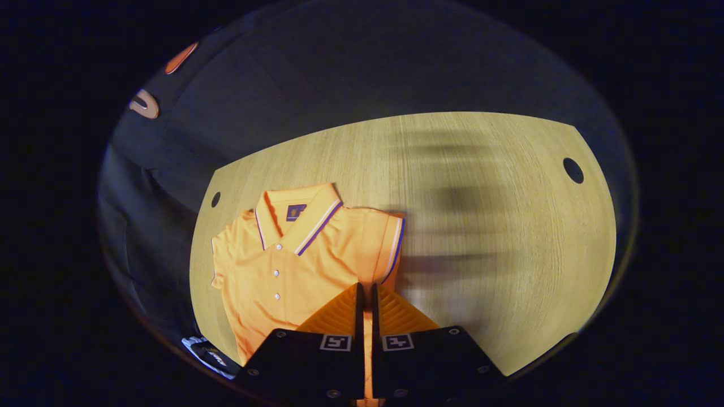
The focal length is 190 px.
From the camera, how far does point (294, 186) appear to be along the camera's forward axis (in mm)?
290

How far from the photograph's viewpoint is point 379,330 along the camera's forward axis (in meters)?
0.071

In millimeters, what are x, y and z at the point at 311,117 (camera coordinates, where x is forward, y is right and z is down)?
(285, -95, -191)

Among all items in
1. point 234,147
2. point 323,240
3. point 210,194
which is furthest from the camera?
point 210,194

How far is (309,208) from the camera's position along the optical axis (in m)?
0.240

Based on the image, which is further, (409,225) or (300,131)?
(300,131)

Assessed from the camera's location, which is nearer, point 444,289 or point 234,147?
point 444,289

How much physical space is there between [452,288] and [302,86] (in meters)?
0.362

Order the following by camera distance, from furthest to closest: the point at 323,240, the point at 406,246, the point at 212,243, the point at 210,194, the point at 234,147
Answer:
1. the point at 210,194
2. the point at 234,147
3. the point at 212,243
4. the point at 323,240
5. the point at 406,246

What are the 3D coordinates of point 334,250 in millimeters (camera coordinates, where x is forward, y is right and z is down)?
(223, -36, 60)

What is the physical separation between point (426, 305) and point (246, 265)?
0.935 ft

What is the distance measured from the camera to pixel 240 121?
0.273 metres

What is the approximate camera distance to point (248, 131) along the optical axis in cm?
31.3

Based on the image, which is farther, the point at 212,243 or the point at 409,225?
the point at 212,243

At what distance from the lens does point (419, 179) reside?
0.216 metres

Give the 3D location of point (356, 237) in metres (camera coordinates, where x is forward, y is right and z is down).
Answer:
(0.210, -0.008, 0.039)

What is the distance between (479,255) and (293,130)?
39.7cm

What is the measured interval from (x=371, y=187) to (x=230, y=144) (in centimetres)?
42.3

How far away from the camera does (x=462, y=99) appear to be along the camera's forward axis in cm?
20.2

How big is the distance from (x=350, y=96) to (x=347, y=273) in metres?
0.289

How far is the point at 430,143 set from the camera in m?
0.231

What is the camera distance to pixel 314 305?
19.6 cm
